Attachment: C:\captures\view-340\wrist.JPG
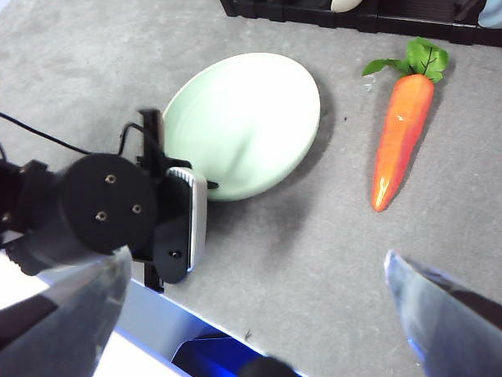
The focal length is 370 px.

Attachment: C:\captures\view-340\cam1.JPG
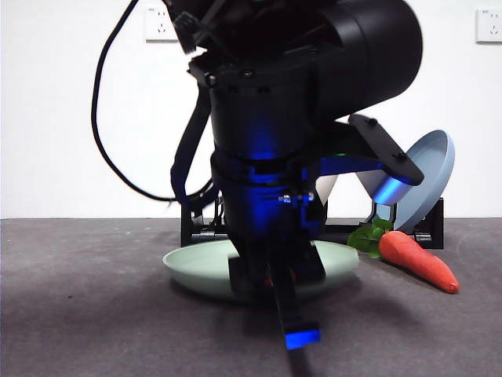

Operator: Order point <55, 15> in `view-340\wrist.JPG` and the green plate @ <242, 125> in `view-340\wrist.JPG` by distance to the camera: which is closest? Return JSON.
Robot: {"answer": "green plate @ <242, 125> in `view-340\\wrist.JPG`"}
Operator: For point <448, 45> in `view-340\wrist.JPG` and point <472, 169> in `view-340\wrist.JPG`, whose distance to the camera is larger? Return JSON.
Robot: {"answer": "point <448, 45> in `view-340\\wrist.JPG`"}
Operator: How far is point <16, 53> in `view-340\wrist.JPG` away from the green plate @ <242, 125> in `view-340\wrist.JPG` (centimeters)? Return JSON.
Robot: {"answer_cm": 50.9}
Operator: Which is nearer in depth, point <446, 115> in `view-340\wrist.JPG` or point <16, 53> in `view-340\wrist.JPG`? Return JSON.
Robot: {"answer": "point <446, 115> in `view-340\\wrist.JPG`"}
